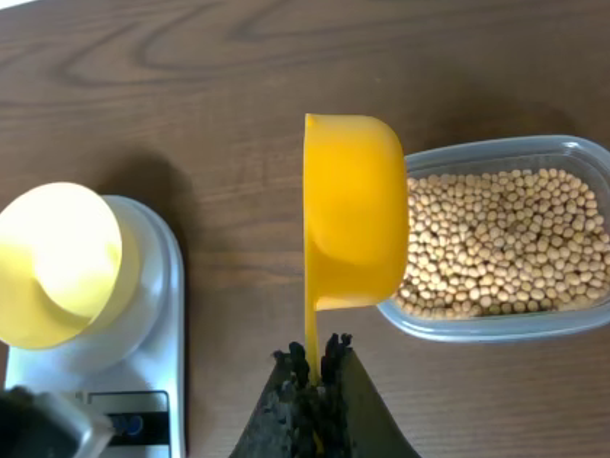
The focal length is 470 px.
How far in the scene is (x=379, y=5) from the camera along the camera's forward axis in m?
0.423

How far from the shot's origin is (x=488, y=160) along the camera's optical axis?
0.303 m

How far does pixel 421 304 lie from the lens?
29.8 centimetres

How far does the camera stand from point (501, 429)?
1.045ft

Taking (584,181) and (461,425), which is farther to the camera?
(461,425)

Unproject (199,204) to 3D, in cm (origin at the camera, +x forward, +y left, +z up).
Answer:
(41.1, 9.2, 2.2)

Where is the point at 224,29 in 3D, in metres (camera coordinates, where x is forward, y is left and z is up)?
(0.453, 0.078, 0.193)

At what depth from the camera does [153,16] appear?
1.563ft

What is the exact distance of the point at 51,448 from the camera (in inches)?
9.41

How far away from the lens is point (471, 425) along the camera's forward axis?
32.3 cm

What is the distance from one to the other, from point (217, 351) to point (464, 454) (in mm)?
194

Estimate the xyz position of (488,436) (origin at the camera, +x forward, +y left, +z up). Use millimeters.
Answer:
(319, -124, -140)

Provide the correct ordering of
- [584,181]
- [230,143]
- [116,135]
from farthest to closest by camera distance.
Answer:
[116,135], [230,143], [584,181]

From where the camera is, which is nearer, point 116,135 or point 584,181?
point 584,181

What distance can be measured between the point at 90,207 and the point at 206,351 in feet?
0.464

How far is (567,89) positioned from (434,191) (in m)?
0.155

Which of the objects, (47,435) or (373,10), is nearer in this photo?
(47,435)

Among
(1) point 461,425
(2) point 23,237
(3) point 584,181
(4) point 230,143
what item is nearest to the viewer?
(3) point 584,181

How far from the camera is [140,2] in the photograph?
0.486 m

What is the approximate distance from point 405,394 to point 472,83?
0.824 feet

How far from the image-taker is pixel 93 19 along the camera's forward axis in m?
0.494

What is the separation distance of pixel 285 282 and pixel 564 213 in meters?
0.203

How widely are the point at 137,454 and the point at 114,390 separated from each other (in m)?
0.050
